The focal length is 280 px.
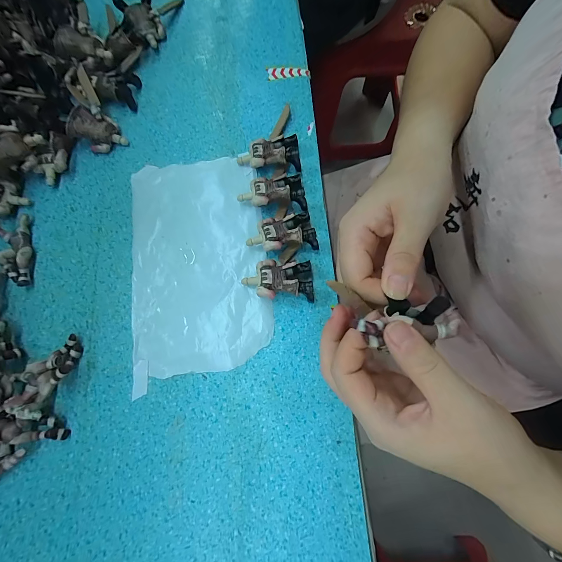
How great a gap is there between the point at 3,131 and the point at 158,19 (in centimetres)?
19.3

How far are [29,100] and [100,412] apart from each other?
0.286m

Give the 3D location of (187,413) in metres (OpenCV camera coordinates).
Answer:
(-0.074, 0.106, 0.228)

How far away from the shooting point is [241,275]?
0.839 feet

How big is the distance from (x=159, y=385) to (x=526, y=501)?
0.791 feet

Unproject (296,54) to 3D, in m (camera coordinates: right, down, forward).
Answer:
(0.018, -0.253, 0.318)

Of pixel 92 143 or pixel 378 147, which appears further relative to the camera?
pixel 378 147

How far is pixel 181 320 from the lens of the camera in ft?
0.795

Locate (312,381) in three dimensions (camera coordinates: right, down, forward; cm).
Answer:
(2.6, 8.3, 23.6)

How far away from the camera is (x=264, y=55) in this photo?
0.313 meters

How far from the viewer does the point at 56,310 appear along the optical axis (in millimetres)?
242

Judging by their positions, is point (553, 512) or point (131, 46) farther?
point (131, 46)

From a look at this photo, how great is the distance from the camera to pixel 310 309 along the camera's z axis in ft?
0.825

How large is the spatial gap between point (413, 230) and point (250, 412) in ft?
0.590

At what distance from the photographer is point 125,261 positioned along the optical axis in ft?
0.836

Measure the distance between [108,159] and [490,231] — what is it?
13.18 inches

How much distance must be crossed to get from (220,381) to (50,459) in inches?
5.41

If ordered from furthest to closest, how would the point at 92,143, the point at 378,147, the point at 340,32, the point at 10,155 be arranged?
1. the point at 378,147
2. the point at 340,32
3. the point at 92,143
4. the point at 10,155

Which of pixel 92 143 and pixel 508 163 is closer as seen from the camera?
pixel 508 163

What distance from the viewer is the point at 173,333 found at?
24.0 centimetres

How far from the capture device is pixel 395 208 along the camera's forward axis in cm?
17.5

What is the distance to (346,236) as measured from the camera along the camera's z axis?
190mm

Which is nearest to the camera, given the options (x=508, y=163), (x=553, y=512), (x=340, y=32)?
(x=553, y=512)
